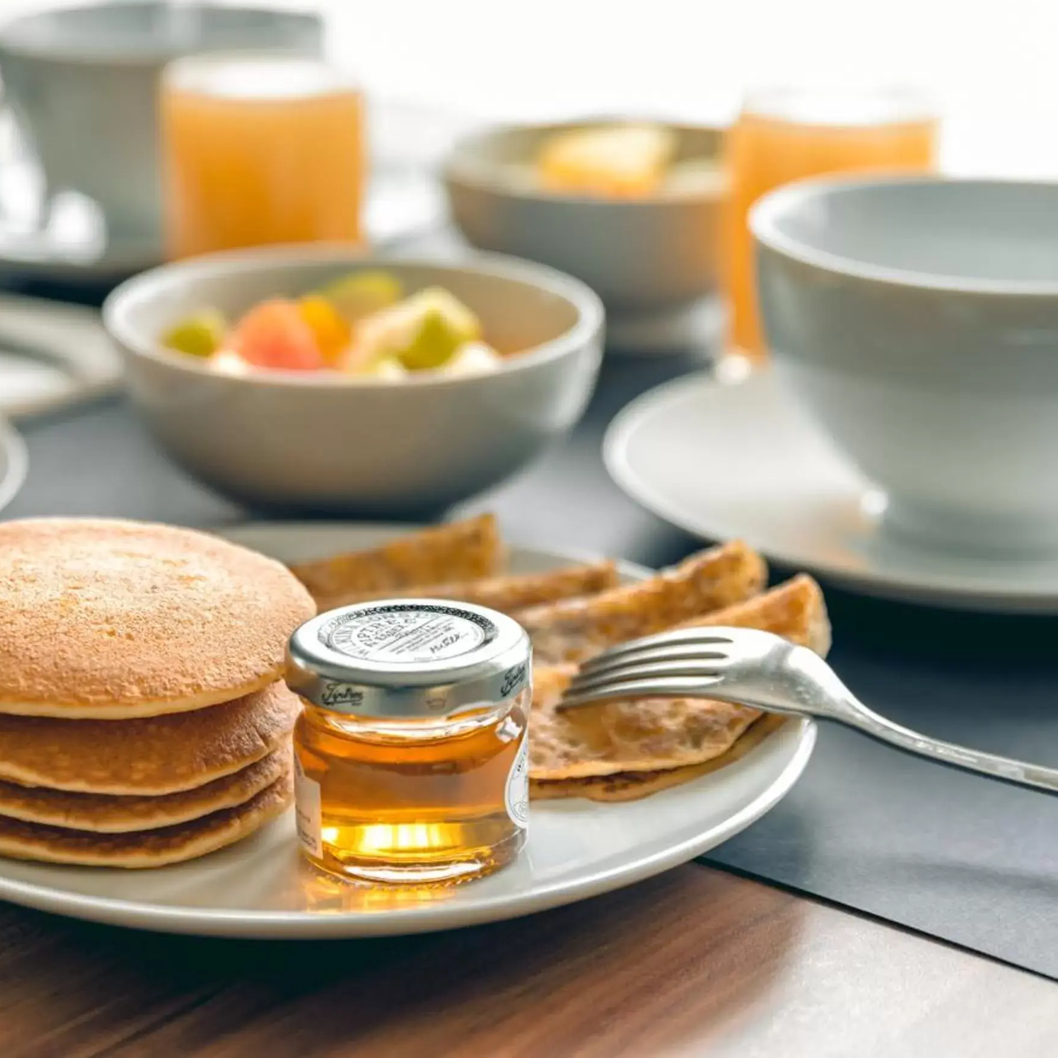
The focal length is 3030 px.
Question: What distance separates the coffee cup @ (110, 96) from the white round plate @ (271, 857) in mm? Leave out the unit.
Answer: 486

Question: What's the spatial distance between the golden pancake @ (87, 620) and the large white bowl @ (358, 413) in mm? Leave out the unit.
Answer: 171

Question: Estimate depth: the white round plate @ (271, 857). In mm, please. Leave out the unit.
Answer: 585

